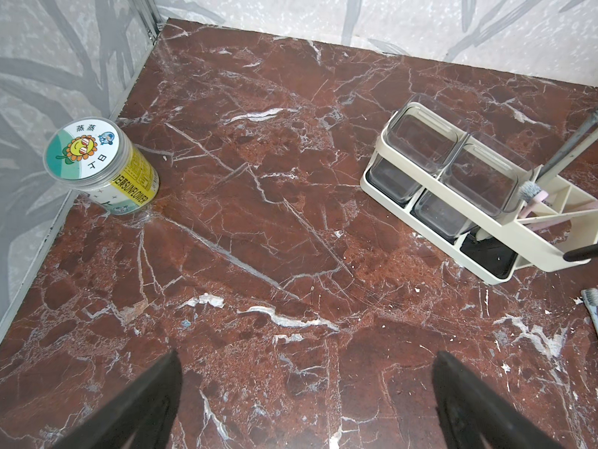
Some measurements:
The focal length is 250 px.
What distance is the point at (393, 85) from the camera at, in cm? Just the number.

44.8

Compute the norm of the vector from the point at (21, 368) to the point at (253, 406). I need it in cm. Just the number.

26.0

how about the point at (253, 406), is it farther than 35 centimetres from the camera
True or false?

false

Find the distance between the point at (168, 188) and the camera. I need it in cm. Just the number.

36.6

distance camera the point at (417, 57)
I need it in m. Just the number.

0.491

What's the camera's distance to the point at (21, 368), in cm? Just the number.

28.7

